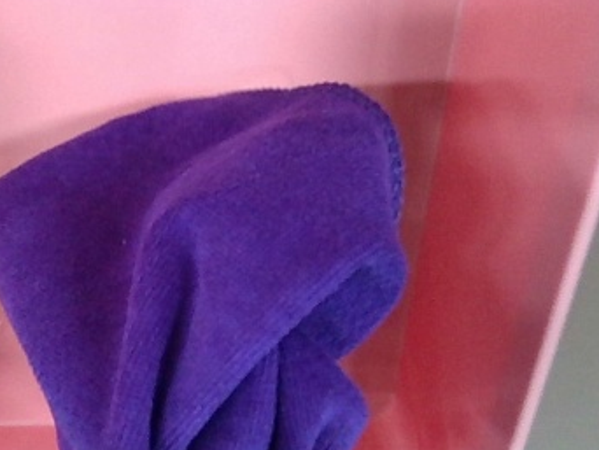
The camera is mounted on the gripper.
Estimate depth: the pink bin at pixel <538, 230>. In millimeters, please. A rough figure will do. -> I'd say 212 mm.
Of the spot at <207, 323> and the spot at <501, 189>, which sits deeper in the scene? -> The spot at <501, 189> is further away.
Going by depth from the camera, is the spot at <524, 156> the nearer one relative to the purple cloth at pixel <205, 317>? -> no
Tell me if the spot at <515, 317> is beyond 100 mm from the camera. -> yes
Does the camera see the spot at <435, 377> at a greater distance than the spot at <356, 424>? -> yes
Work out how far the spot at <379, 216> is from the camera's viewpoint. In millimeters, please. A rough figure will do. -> I'd estimate 149 mm.
